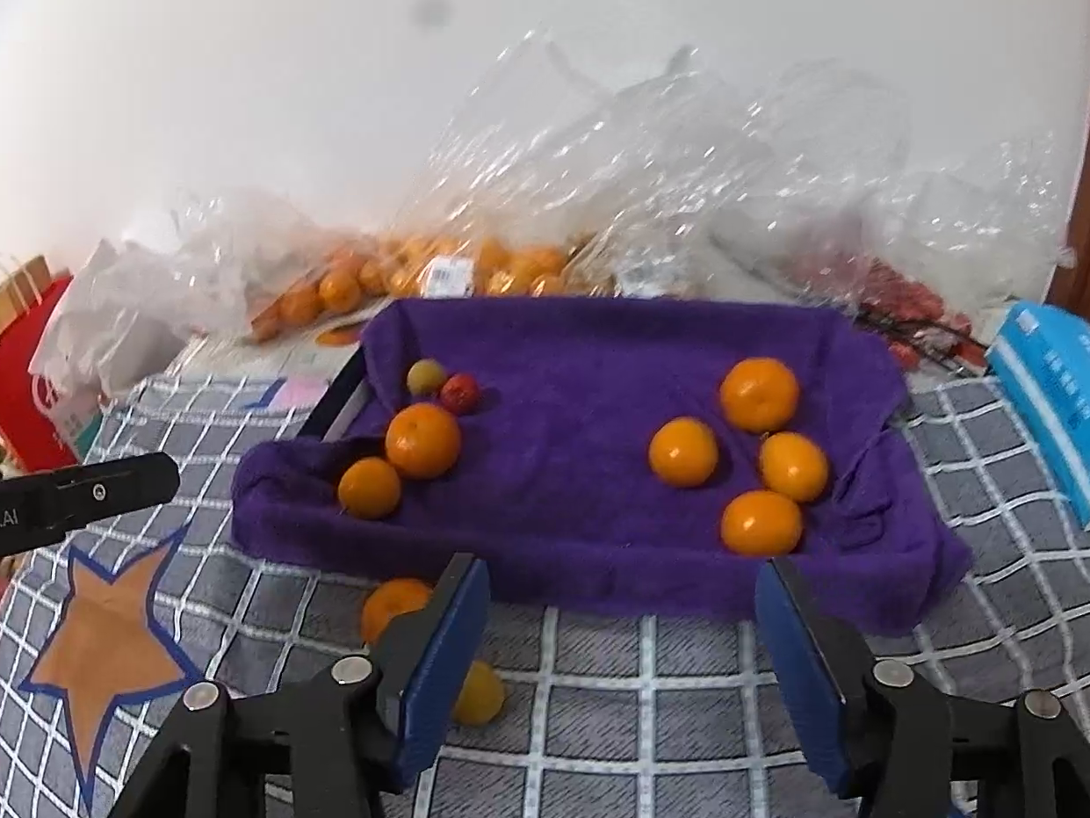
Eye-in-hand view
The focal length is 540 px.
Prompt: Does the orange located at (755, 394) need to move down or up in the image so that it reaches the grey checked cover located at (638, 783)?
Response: Down

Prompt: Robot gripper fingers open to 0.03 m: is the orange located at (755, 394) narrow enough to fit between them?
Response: No

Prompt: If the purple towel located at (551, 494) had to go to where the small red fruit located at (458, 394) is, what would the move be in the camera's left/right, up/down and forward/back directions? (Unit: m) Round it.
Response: 0.06 m left; 0.05 m up; 0.04 m forward

